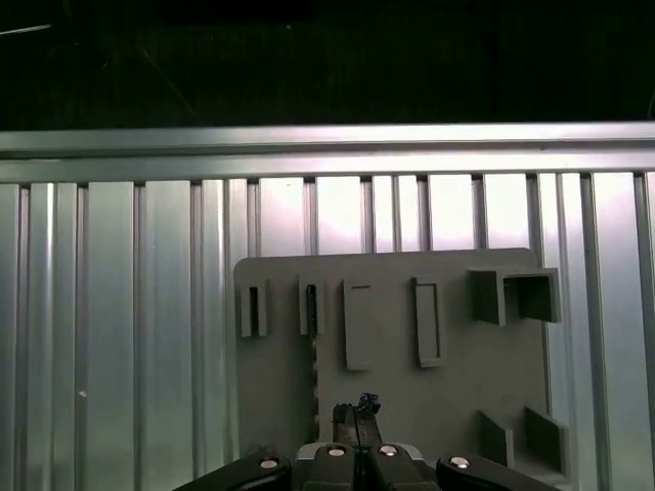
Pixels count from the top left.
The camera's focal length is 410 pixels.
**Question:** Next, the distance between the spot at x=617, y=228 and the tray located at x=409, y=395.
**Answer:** 191 millimetres.

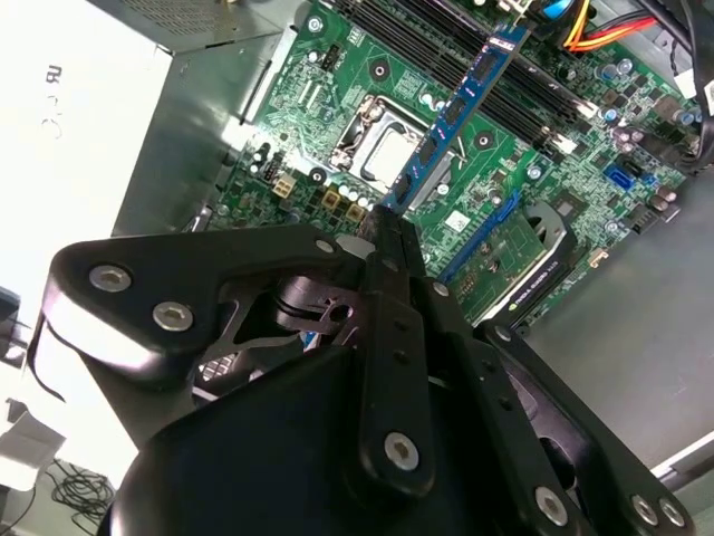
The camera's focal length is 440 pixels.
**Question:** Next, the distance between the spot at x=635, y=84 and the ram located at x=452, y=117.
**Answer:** 149 millimetres.

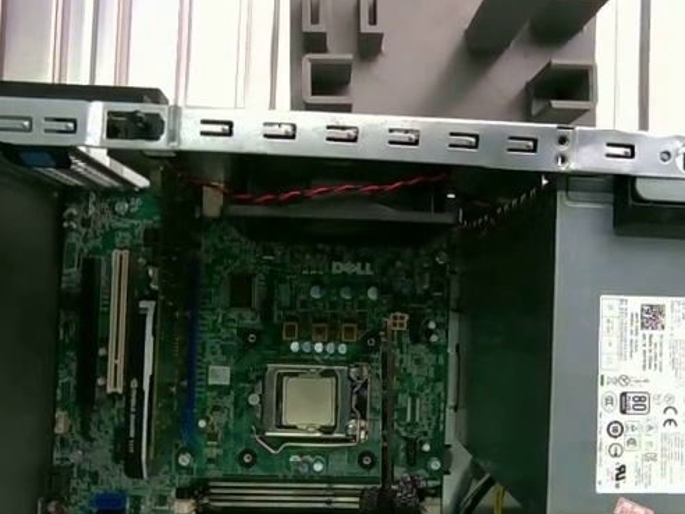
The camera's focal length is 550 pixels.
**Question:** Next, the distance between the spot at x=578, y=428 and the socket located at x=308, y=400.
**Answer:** 174 millimetres.

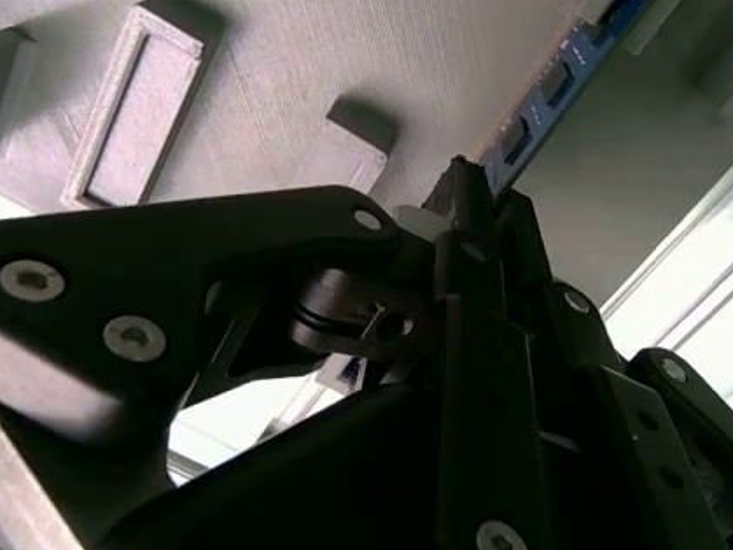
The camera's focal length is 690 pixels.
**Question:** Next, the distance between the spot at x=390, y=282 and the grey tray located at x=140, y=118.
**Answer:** 91 millimetres.

